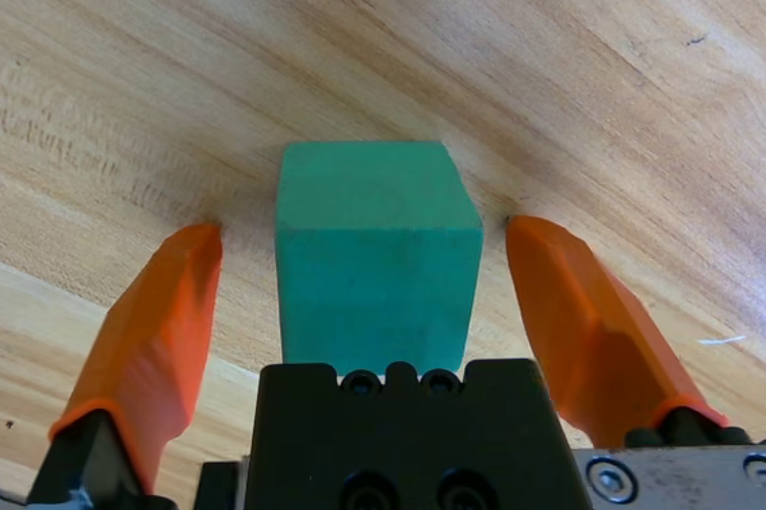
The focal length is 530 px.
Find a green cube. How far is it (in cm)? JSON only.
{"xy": [374, 250], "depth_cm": 9.9}
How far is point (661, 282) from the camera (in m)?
0.16
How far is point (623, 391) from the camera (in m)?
0.10
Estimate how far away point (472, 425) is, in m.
0.07
